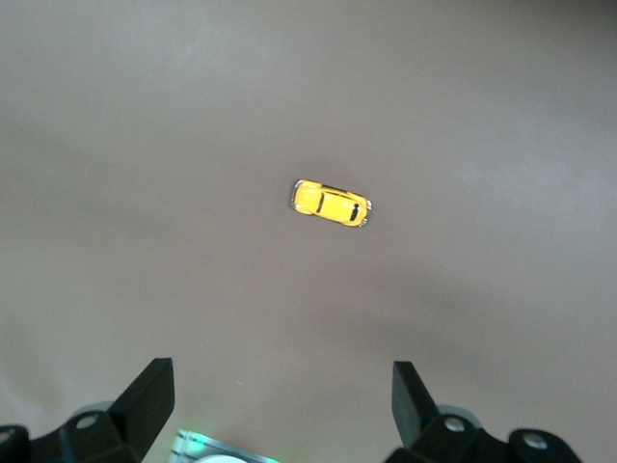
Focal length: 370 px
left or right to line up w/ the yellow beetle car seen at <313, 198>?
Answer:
Right
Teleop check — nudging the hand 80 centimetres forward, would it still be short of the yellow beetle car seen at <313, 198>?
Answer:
Nope
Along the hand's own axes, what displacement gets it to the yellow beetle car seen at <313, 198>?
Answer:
Right 1.8 centimetres; up 6.6 centimetres; forward 36.7 centimetres
